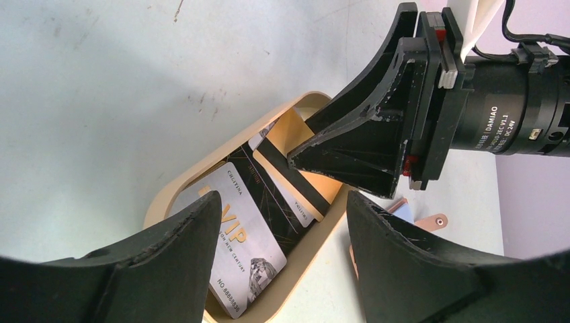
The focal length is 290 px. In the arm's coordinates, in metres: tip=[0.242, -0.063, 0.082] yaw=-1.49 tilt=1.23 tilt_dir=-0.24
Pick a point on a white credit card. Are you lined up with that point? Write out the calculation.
White credit card: at (250, 260)
Spot straight below the gripper: (230, 204)
Error right in the picture ≈ 0.018 m
Error up in the picture ≈ -0.037 m
Picture right, in the arm's axes = (cos(yaw), sin(yaw)) = (cos(-1.49), sin(-1.49)) = (0.081, -0.997)
Picture up, in the arm's axes = (-sin(yaw), cos(yaw)) = (0.997, 0.081)
Move = error right × picture right + error up × picture up = 0.018 × (0.081, -0.997) + (-0.037) × (0.997, 0.081) = (-0.035, -0.021) m
Target = tip + move = (0.242, -0.063) + (-0.035, -0.021) = (0.207, -0.084) m
Length of the move = √((-0.035)² + (-0.021)²) = 0.041 m
Lined up (within 0.02 m)? 0.041 ≥ 0.02, so no
